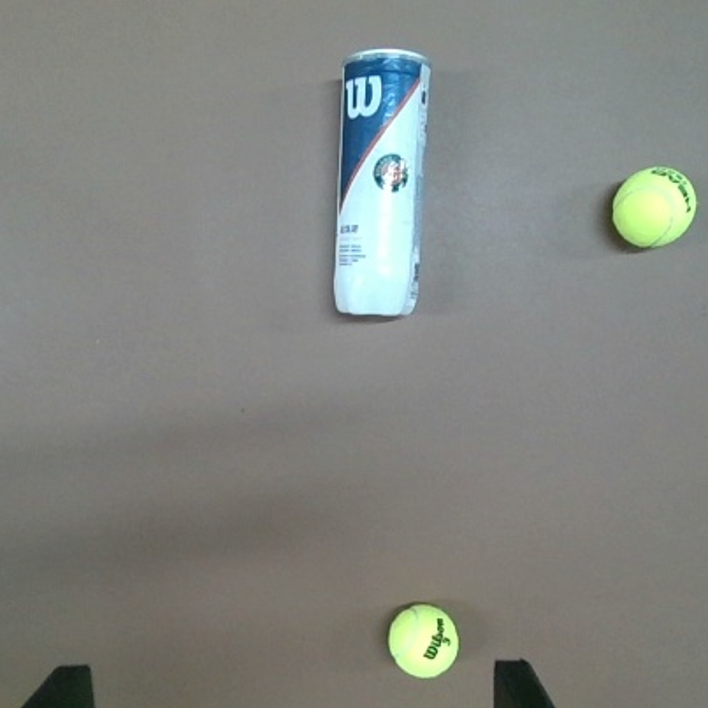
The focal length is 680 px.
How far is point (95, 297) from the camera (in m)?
0.66
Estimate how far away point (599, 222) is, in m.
0.63
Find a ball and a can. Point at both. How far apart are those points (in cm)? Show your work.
Ball: at (654, 202), depth ≈ 57.4 cm
Can: at (383, 79), depth ≈ 54.2 cm
Difference in the image plane ≈ 24.8 cm
Depth difference = 57.4 - 54.2 = 3.2 cm
Total distance = √(difference in the image plane² + depth difference²) = √(24.8² + 3.2²) = 25.0 cm
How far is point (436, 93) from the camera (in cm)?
61.3
